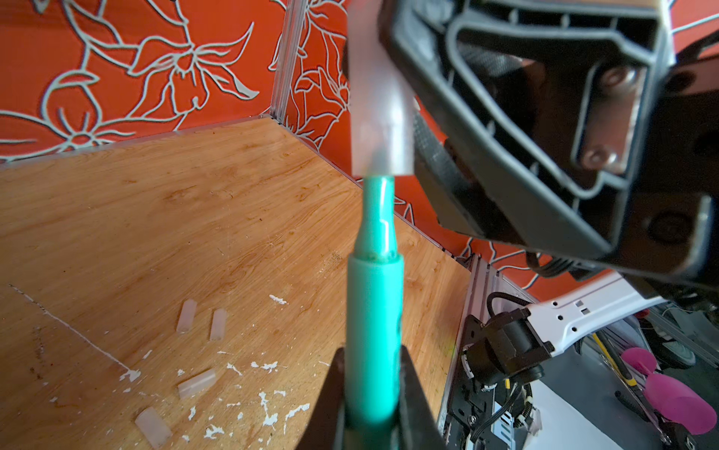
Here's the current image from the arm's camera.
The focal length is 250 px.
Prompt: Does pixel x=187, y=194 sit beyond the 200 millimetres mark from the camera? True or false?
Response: true

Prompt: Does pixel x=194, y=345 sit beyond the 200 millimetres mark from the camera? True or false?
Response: true

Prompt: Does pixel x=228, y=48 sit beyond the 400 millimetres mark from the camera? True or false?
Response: true

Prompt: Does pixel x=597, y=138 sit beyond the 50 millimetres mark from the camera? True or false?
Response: true

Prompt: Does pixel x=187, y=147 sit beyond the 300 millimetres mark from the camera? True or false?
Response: true

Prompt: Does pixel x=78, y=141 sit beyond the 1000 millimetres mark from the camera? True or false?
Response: false

